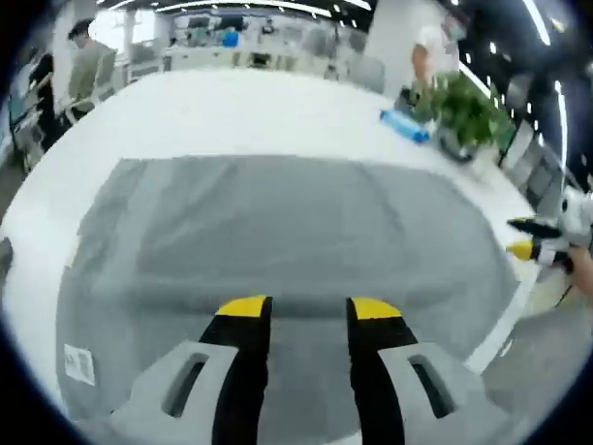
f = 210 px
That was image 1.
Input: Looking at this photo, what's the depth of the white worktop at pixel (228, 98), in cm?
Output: 52.8 centimetres
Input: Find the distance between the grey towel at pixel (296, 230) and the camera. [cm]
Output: 23.9 centimetres
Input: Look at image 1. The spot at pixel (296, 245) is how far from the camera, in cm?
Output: 22.3 centimetres
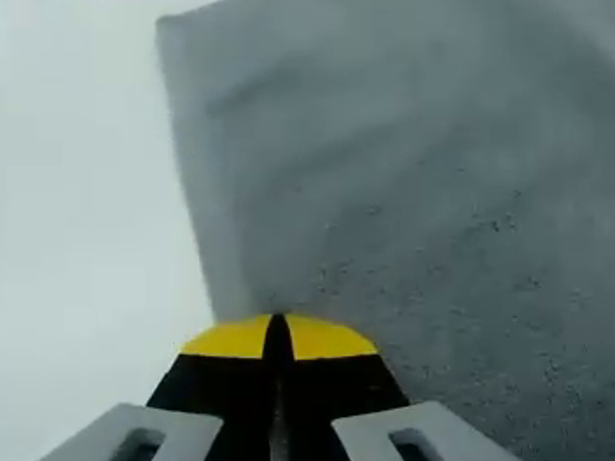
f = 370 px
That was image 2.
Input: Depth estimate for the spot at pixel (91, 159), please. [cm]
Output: 17.4 centimetres
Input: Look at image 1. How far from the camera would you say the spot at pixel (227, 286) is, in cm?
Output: 16.9 centimetres
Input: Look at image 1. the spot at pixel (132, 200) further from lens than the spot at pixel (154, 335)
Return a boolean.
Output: true
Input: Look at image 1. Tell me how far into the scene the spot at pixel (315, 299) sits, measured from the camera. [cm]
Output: 18.5 centimetres
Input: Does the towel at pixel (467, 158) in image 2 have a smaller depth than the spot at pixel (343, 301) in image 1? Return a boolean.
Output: true
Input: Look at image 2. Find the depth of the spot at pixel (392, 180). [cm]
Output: 14.5 centimetres
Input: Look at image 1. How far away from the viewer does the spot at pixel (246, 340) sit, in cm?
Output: 7.1 centimetres
